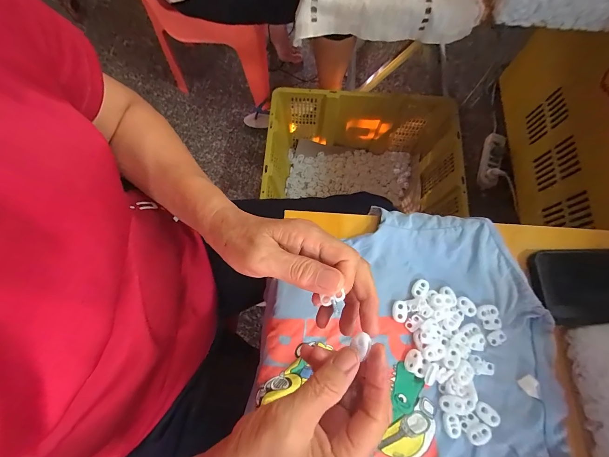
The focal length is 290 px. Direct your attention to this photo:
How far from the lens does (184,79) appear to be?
100.8 centimetres

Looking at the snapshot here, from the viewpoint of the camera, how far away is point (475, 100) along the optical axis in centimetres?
99.8

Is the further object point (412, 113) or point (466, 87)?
point (466, 87)

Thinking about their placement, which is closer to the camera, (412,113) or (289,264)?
(289,264)

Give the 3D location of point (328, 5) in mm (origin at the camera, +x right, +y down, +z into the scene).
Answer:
(43, -391, 508)

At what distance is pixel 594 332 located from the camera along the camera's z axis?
27.7cm

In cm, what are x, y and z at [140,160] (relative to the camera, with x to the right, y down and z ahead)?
(-16.7, -6.9, 29.5)

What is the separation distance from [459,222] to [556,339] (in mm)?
153

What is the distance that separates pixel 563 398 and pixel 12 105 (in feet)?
1.70

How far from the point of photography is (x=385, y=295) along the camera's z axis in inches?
12.63

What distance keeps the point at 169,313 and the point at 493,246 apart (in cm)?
36.9

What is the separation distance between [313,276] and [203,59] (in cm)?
110.7

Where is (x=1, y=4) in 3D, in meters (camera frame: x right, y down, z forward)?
(-0.189, -0.140, 0.181)

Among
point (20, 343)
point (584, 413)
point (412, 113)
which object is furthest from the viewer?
point (412, 113)

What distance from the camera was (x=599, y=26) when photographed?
0.47m

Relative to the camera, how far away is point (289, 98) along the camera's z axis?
0.76 meters

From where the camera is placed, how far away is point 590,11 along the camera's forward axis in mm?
445

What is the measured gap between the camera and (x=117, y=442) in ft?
0.98

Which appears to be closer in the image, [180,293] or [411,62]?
[180,293]

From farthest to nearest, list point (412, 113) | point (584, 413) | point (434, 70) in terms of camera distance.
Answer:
point (434, 70), point (412, 113), point (584, 413)

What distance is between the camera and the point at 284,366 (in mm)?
299

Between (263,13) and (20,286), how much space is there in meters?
0.77

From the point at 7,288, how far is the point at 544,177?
3.448 ft
